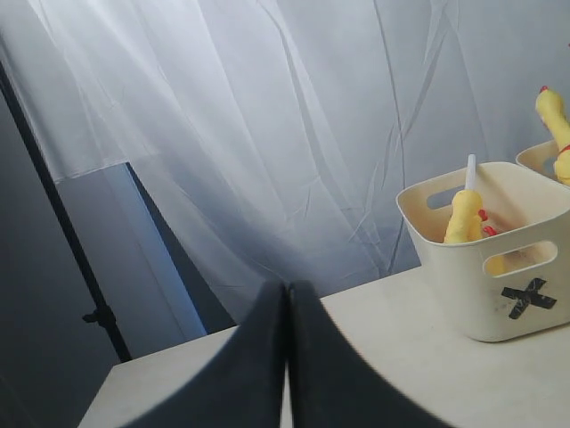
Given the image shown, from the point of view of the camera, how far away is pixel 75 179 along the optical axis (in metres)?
0.979

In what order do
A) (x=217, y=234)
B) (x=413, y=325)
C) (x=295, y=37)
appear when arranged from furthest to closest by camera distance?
(x=217, y=234) > (x=295, y=37) > (x=413, y=325)

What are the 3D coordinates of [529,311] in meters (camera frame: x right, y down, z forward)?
(0.283, 0.135, 0.511)

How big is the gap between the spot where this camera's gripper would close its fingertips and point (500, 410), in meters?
0.437

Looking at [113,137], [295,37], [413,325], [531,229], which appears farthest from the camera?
[113,137]

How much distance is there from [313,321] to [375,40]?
76.7 centimetres

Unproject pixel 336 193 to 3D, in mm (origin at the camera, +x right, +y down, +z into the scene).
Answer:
(105, 0, 882)

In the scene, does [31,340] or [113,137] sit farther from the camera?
[31,340]

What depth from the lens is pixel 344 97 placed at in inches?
32.07

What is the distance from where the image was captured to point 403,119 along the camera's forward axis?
0.824 meters

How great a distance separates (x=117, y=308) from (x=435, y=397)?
0.887m

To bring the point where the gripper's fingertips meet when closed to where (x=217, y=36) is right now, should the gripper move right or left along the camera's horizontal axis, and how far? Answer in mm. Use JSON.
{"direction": "left", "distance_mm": 121}

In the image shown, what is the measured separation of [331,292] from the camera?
0.982 meters

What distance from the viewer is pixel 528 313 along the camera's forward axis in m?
0.512

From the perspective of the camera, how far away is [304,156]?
0.860 m

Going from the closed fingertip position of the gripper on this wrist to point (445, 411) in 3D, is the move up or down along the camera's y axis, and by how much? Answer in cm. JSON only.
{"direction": "down", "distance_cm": 19.9}

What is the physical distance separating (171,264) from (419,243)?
667mm

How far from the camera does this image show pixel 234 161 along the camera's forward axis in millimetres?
883

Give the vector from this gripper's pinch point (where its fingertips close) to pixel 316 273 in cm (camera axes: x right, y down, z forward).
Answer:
(7.0, 14.3, 84.9)

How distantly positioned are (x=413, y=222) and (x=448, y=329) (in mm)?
168

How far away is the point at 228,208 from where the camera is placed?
0.930 meters

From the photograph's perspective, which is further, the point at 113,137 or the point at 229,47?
the point at 113,137

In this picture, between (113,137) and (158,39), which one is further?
(113,137)

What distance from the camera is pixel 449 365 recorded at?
52.9cm

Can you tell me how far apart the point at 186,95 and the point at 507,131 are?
1.994 ft

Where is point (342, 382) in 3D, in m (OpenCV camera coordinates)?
(0.009, 0.030, 0.071)

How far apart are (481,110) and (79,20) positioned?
75.6 cm
